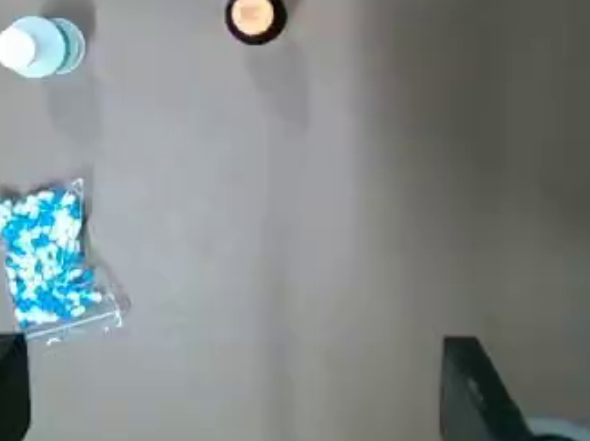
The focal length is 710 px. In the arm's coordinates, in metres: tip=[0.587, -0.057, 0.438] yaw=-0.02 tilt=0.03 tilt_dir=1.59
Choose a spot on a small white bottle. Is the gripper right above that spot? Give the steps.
Small white bottle: at (38, 47)
Going straight down, the gripper lands at: (276, 131)
Offset right in the picture ≈ -0.168 m
Offset up in the picture ≈ 0.071 m
Picture right, in the arm's axes = (cos(yaw), sin(yaw)) = (cos(-0.02), sin(-0.02)) = (1.000, -0.020)
Picture up, in the arm's axes = (-sin(yaw), cos(yaw)) = (0.020, 1.000)
Move = offset right · picture right + offset up · picture up = -0.168 · (1.000, -0.020) + 0.071 · (0.020, 1.000) = (-0.167, 0.074) m
Target = tip + move = (0.587, -0.057) + (-0.167, 0.074) = (0.420, 0.017) m
Length of the move = √((-0.167)² + 0.074²) = 0.183 m
Lined up (within 0.02 m)? 0.183 ≥ 0.02, so no
